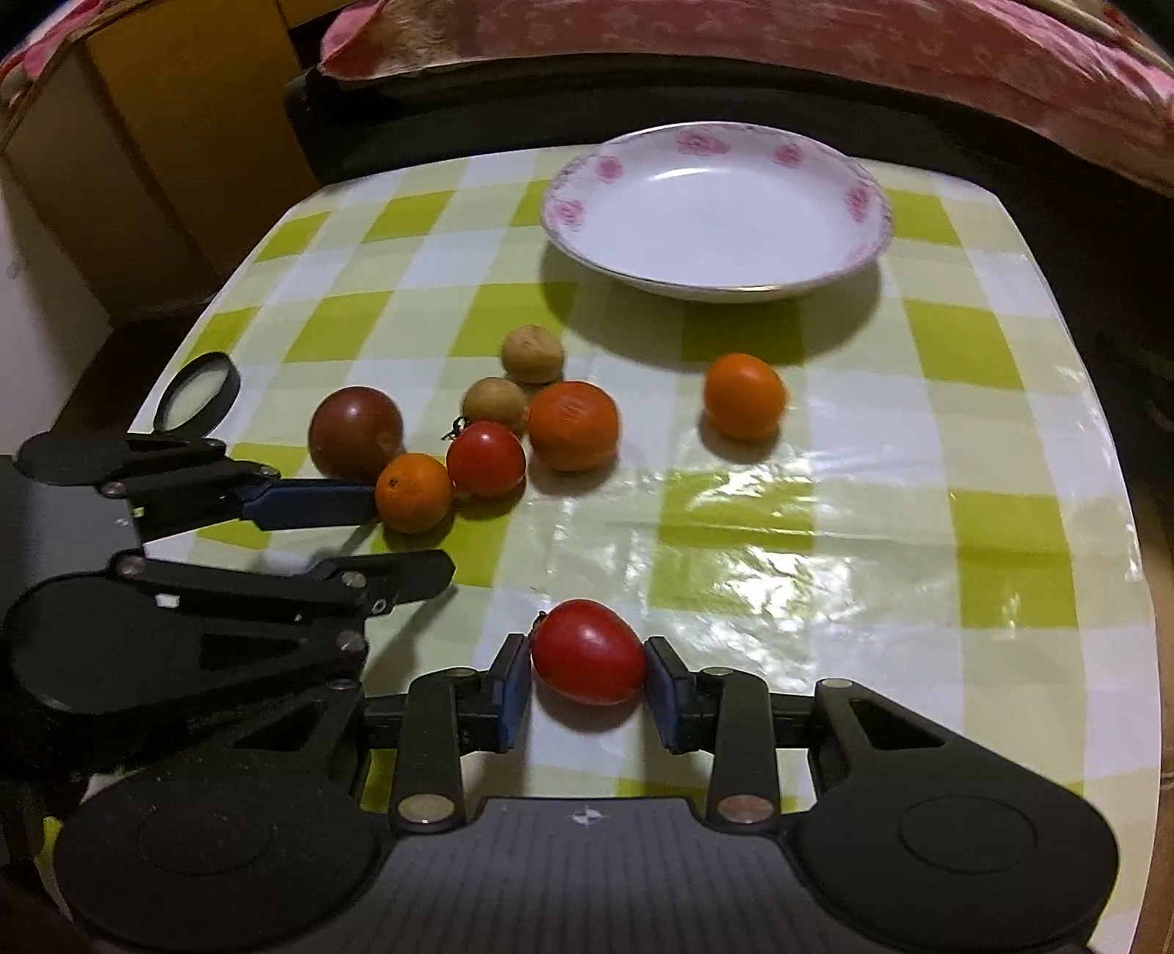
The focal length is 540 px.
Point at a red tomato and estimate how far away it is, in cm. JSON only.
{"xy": [585, 650], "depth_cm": 13.4}
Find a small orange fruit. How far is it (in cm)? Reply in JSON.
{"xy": [743, 389], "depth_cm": 18.7}
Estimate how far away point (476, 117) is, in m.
0.325
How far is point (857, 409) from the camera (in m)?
0.202
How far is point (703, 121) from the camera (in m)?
0.298
